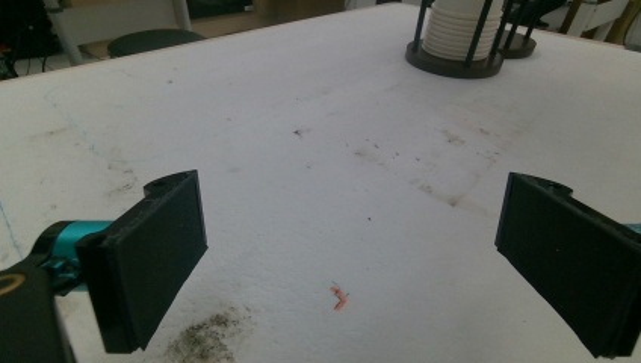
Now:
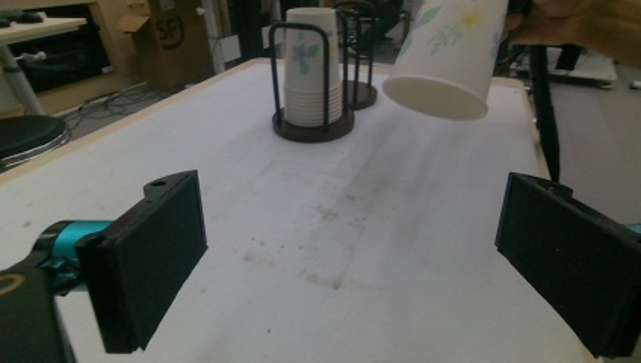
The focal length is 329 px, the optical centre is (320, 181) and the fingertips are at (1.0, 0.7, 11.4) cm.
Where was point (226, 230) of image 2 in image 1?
[340, 126]
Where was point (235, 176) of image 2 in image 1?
[358, 86]
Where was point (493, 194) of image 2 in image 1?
out of view
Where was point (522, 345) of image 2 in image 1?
out of view
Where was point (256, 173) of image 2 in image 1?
[380, 88]
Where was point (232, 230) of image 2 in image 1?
[346, 128]
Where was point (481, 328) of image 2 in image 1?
out of view
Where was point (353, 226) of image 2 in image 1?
[482, 156]
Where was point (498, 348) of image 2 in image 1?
out of view
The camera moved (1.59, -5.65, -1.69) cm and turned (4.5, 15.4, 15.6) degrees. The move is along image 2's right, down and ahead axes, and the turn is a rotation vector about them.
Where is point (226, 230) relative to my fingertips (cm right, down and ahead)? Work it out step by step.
Match in image 1: (340, 126)
Lens distortion: small
With the camera's turn undone = (340, 126) rotated by (-4.5, -15.4, -15.6) degrees = (239, 160)
Shift in y = 160 - 230 = -70 px
Pixels from centre = 160 - 181 = -21 px
Depth = (focal length × move down - pixels from centre × move ahead) / shift = (329 × (-5.65) - (-21) × (-1.69)) / (-70) = (-1858.85 - 35.49) / (-70) = -1894.34 / (-70) = 27.1 cm
Right of the camera = (x - centre x) × depth / focal length = (226 - 320) × 27.1 / 329 = -7.7 cm
Down from the camera = (y - centre y) × depth / focal length = (230 - 181) × 27.1 / 329 = 4.0 cm
Offset = (right, down, depth) - fingertips = (-7.7, 4.0, 27.1) - (1.0, 0.7, 11.4) = (-8.7, 3.3, 15.7) cm
Between the fingers? no
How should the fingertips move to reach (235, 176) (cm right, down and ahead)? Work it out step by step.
Match in image 1: (358, 86)
Lens distortion: small
With the camera's turn undone = (358, 86) rotated by (-4.5, -15.4, -15.6) degrees = (247, 117)
Shift in y = 117 - 176 = -59 px
Pixels from centre = 117 - 181 = -64 px
Depth = (focal length × move down - pixels from centre × move ahead) / shift = (329 × (-5.65) - (-64) × (-1.69)) / (-59) = (-1858.85 - 108.16) / (-59) = -1967.01 / (-59) = 33.3 cm
Right of the camera = (x - centre x) × depth / focal length = (235 - 320) × 33.3 / 329 = -8.6 cm
Down from the camera = (y - centre y) × depth / focal length = (176 - 181) × 33.3 / 329 = -0.5 cm
Offset = (right, down, depth) - fingertips = (-8.6, -0.5, 33.3) - (1.0, 0.7, 11.4) = (-9.6, -1.2, 21.9) cm
Between the fingers? no
